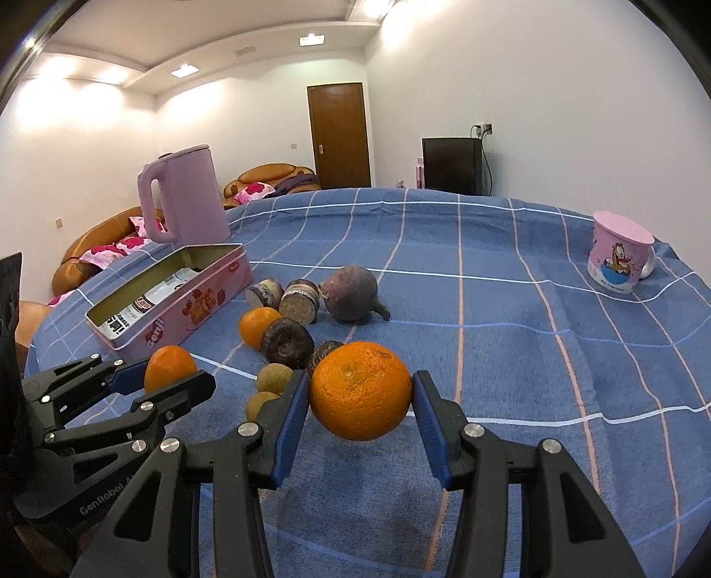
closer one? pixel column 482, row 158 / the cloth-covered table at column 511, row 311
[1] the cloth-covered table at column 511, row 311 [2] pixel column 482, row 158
1
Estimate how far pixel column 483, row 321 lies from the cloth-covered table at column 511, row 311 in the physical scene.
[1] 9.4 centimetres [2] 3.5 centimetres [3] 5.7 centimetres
2
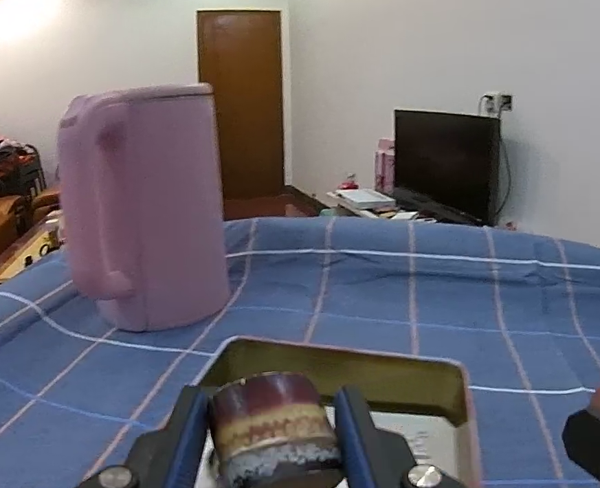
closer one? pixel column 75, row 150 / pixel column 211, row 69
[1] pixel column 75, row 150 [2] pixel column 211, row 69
1
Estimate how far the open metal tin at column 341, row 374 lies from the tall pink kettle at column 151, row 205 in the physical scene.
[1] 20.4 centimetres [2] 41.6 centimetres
1
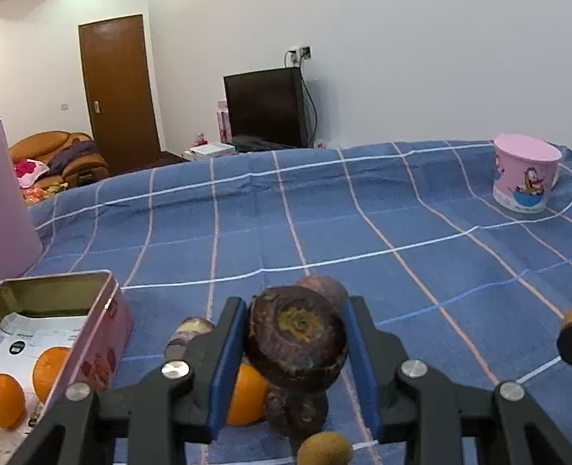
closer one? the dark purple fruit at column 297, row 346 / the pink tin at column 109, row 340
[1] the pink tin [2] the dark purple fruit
2
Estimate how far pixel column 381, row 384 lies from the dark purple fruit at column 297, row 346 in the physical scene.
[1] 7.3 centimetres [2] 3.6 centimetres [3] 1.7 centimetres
2
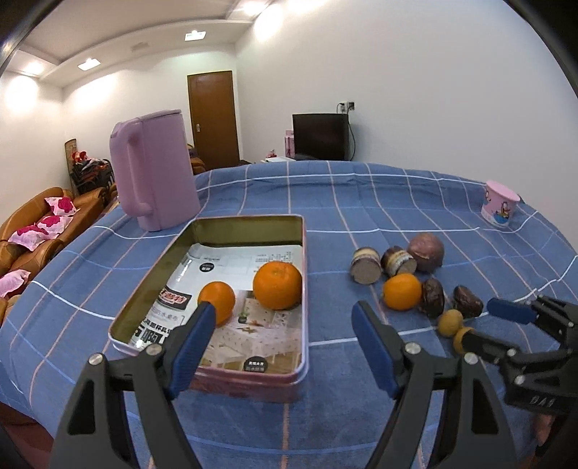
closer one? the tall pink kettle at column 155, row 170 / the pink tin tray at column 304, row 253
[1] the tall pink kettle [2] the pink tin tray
2
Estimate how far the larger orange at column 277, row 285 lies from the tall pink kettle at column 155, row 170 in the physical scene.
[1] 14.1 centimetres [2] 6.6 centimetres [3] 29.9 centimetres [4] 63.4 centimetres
3
